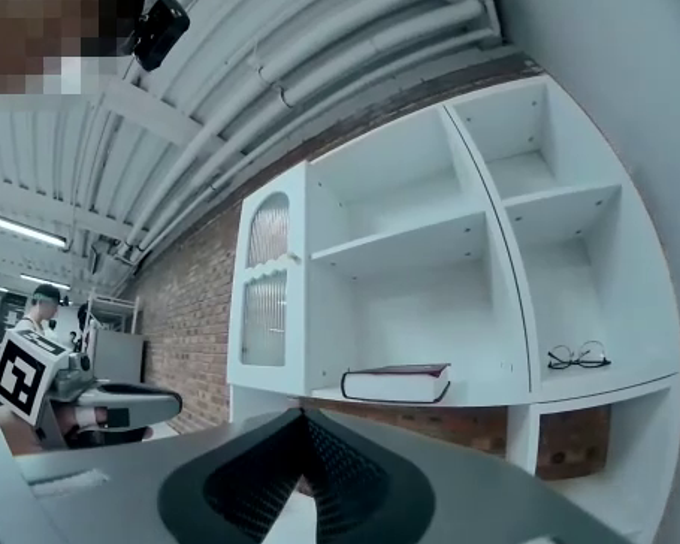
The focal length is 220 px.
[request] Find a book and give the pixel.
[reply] (395, 380)
